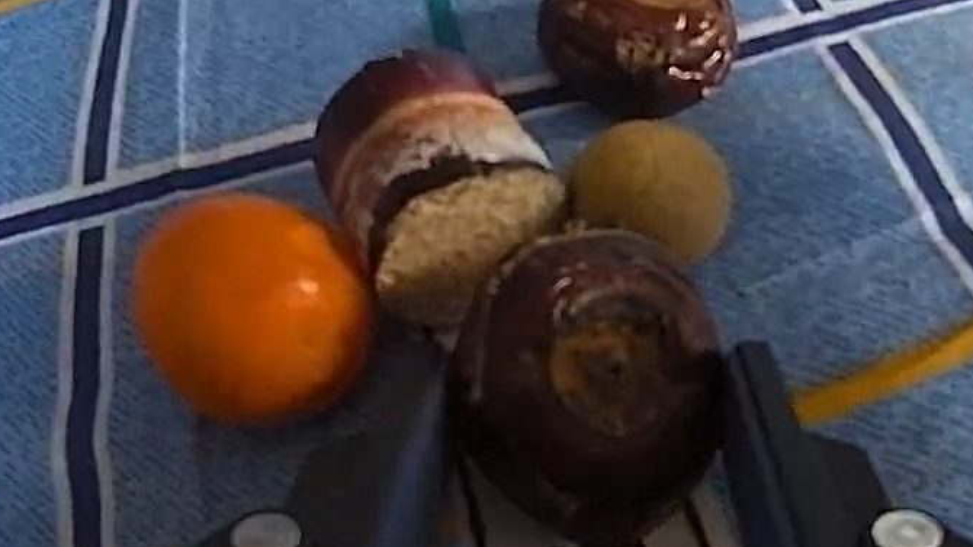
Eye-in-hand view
Of the two sideways gaps around the small yellow-green fruit @ [654, 186], is the gap to the left border the larger one?
Answer: yes
With the least rotation, the arm should get the small yellow-green fruit @ [654, 186] off the edge of the image. Should the camera yaw left or right?
Answer: left
